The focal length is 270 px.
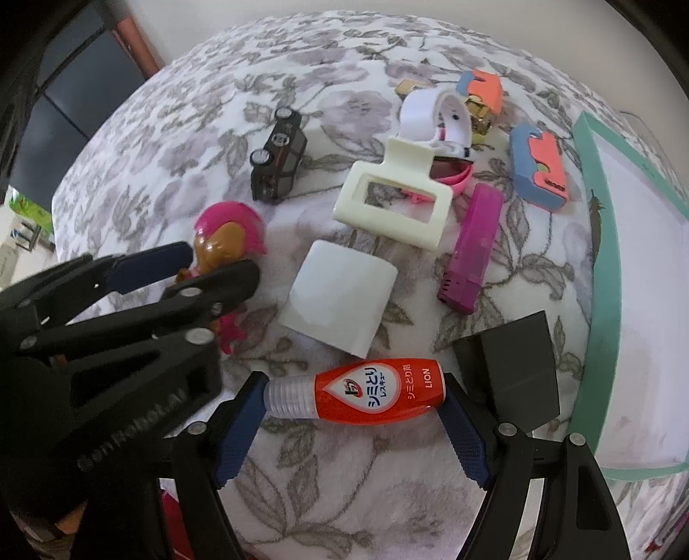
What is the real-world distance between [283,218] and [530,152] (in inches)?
6.87

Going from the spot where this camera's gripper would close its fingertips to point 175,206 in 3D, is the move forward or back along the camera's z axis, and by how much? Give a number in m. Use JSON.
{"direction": "forward", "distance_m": 0.039}

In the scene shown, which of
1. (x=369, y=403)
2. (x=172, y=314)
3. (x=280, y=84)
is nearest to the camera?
(x=172, y=314)

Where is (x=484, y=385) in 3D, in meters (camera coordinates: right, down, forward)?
(0.056, 0.034, 0.097)

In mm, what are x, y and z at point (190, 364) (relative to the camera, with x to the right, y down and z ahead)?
(-37, 14, 53)

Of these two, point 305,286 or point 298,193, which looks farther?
point 298,193

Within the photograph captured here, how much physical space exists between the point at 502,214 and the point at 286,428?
0.175 metres

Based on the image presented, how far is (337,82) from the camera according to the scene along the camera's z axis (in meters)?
0.189

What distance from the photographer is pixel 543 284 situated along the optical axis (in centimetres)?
12.5

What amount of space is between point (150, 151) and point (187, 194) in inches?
5.54

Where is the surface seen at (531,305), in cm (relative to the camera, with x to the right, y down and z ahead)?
(10.2, 0.1, 12.3)

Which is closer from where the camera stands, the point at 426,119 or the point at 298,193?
the point at 426,119

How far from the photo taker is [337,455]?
0.116 m

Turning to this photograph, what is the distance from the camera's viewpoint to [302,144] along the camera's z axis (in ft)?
0.472

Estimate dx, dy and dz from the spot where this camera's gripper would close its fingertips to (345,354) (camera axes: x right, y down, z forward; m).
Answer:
(-0.003, -0.011, 0.000)

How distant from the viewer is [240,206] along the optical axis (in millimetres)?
119

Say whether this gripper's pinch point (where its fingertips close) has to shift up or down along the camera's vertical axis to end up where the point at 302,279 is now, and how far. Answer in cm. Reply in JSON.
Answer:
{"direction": "up", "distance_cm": 4.7}

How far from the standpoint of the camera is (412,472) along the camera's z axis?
11.0cm

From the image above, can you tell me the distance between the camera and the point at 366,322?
0.108 metres

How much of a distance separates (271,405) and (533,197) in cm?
19.2

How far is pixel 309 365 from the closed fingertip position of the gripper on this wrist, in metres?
0.021

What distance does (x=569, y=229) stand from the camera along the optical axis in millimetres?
130

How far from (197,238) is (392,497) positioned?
0.162 metres

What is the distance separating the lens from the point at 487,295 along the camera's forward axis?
0.128 meters

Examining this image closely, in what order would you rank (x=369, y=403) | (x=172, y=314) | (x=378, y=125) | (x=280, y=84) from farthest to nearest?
(x=280, y=84)
(x=378, y=125)
(x=369, y=403)
(x=172, y=314)

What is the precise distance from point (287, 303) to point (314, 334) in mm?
19

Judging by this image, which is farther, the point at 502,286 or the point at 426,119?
the point at 502,286
